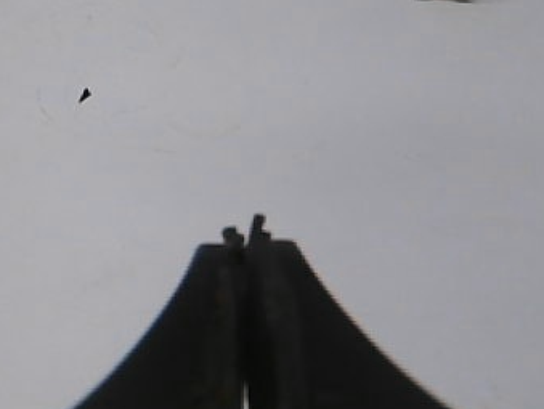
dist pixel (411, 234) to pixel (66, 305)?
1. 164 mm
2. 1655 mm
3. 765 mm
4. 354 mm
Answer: 1. 164 mm
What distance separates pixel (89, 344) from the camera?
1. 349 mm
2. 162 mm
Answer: 1. 349 mm
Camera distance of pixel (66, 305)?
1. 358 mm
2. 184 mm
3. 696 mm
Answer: 1. 358 mm
